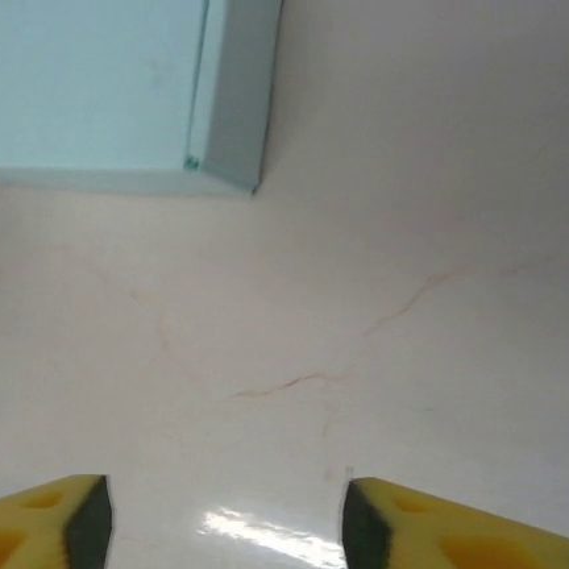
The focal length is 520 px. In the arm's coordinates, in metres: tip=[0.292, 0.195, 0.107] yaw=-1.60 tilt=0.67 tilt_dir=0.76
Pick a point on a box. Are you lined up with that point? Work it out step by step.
Box: pixel (86, 95)
Where the gripper would land if lowered straight down: (360, 411)
Error right in the image ≈ -0.084 m
Error up in the image ≈ 0.109 m
Image right, in the arm's axes = (cos(yaw), sin(yaw)) = (cos(-1.60), sin(-1.60)) = (-0.029, -1.000)
Image up, in the arm's axes = (-sin(yaw), cos(yaw)) = (1.000, -0.029)
Move = error right × image right + error up × image up = -0.084 × (-0.029, -1.000) + 0.109 × (1.000, -0.029) = (0.111, 0.081) m
Target = tip + move = (0.292, 0.195) + (0.111, 0.081) = (0.403, 0.276) m
Length of the move = √(0.111² + 0.081²) = 0.137 m
Lined up (within 0.02 m)? 0.137 ≥ 0.02, so no
